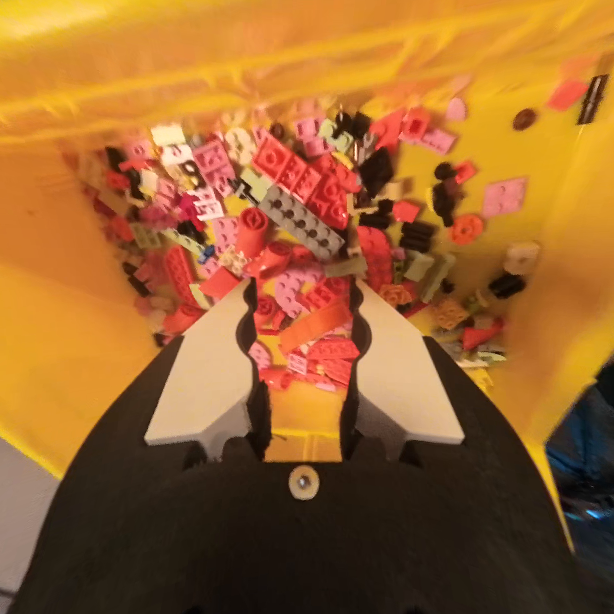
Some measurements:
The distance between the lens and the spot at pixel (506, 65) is 78 mm.
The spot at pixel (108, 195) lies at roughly 150 mm from the camera.
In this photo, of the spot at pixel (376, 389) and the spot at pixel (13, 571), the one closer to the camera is the spot at pixel (376, 389).
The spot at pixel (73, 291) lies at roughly 153 mm from the camera.
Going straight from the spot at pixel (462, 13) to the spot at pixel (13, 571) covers 2831 mm.
